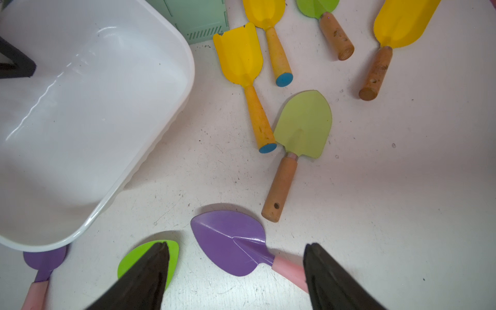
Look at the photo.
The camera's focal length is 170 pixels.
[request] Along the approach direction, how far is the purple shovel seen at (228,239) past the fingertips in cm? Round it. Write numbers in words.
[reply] Ten centimetres.
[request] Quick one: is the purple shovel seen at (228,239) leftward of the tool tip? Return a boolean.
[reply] True
